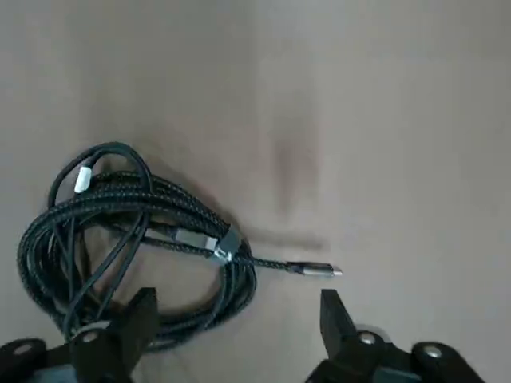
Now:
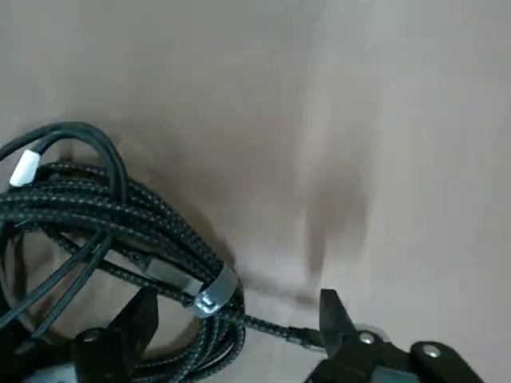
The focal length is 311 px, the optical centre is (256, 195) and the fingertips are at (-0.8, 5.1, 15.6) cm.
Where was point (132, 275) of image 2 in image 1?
[166, 243]
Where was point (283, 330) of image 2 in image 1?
[281, 264]
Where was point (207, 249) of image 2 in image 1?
[216, 216]
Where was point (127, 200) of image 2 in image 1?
[154, 191]
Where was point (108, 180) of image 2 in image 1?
[138, 179]
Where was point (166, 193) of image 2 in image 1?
[179, 180]
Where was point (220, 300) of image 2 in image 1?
[231, 249]
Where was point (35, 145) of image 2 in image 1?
[87, 162]
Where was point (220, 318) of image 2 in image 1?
[235, 263]
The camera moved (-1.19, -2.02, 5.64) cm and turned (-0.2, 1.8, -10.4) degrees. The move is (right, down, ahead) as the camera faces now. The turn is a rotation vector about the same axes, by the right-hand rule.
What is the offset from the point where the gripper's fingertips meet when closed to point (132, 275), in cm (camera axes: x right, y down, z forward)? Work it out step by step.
Same point in image 1: (166, 243)
Lens distortion: small
Without the rotation = (166, 243) rotated by (0.2, -1.8, 10.4) degrees = (148, 224)
Parallax in y = 224 - 275 = -51 px
Pixels from centre = 224 - 195 = 29 px
Depth = (focal length * move down - pixels from centre * move ahead) / parallax = (311 * (-2.02) - 29 * 5.64) / (-51) = (-628.22 - 163.56) / (-51) = -791.78 / (-51) = 15.5 cm
Right of the camera = (x - centre x) * depth / focal length = (132 - 256) * 15.5 / 311 = -6.2 cm
Down from the camera = (y - centre y) * depth / focal length = (275 - 195) * 15.5 / 311 = 4.0 cm
Offset = (right, down, depth) - fingertips = (-6.2, 4.0, 15.5) - (-0.8, 5.1, 15.6) = (-5.4, -1.1, -0.1) cm
Between the fingers? no
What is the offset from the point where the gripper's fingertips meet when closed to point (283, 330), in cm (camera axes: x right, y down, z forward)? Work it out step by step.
Same point in image 1: (281, 264)
Lens distortion: small
Without the rotation = (281, 264) rotated by (0.2, -1.8, 10.4) degrees = (258, 265)
Parallax in y = 265 - 330 = -65 px
Pixels from centre = 265 - 195 = 70 px
Depth = (focal length * move down - pixels from centre * move ahead) / parallax = (311 * (-2.02) - 70 * 5.64) / (-65) = (-628.22 - 394.8) / (-65) = -1023.02 / (-65) = 15.7 cm
Right of the camera = (x - centre x) * depth / focal length = (283 - 256) * 15.7 / 311 = 1.4 cm
Down from the camera = (y - centre y) * depth / focal length = (330 - 195) * 15.7 / 311 = 6.8 cm
Offset = (right, down, depth) - fingertips = (1.4, 6.8, 15.7) - (-0.8, 5.1, 15.6) = (2.2, 1.7, 0.1) cm
Between the fingers? no
